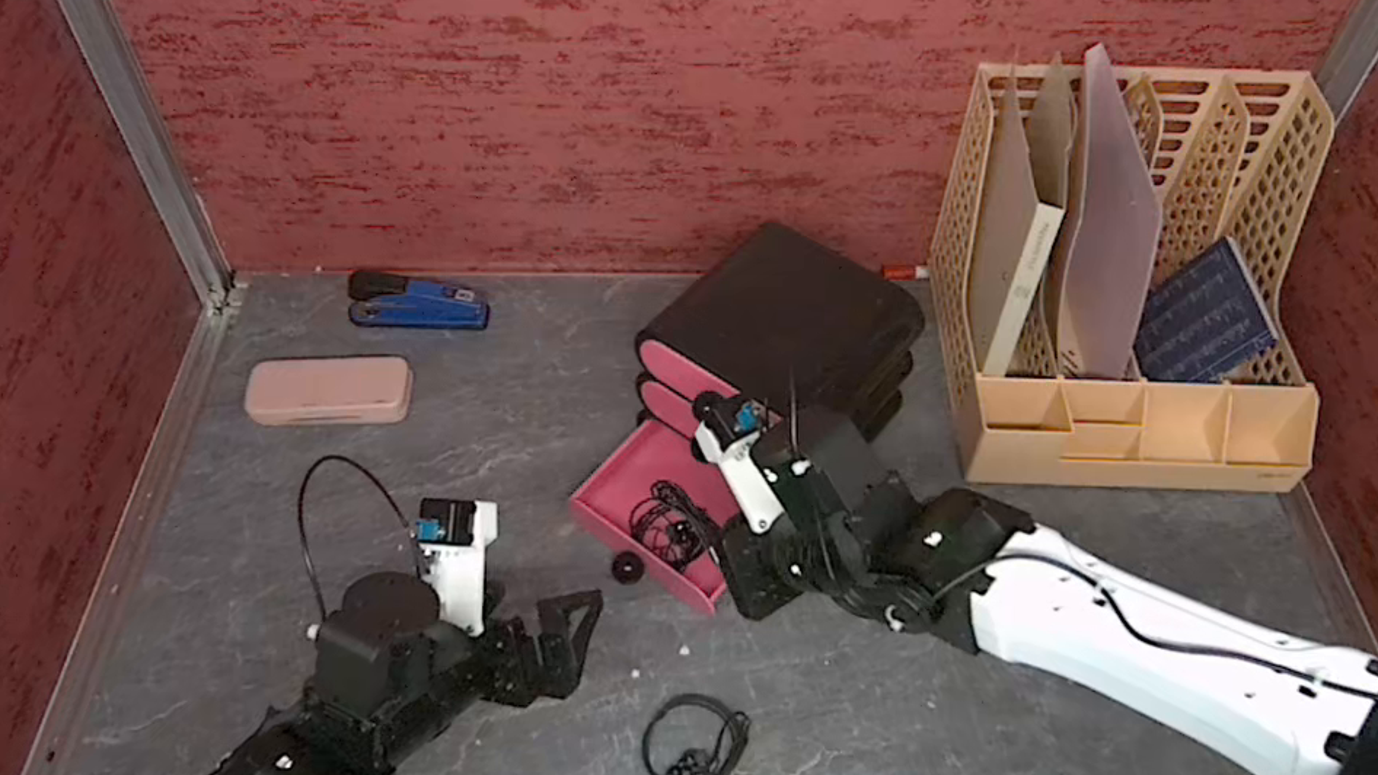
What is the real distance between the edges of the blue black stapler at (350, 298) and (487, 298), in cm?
15.7
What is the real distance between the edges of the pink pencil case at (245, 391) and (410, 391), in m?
0.173
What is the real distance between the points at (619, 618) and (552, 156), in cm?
49.7
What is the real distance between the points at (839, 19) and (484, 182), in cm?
42.0
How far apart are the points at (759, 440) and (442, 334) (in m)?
0.609
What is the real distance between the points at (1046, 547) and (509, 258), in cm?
83.1
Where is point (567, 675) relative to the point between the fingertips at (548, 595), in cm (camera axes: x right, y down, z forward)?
2.4, 3.6, -9.2
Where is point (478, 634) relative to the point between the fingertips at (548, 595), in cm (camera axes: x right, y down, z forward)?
-3.6, 0.7, -9.7
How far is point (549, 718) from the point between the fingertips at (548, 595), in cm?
15.2
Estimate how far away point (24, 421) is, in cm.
90.4
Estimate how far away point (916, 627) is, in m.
0.588
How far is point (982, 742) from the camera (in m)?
0.896
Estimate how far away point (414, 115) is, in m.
1.097
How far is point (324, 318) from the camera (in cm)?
119.6
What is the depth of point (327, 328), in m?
1.191
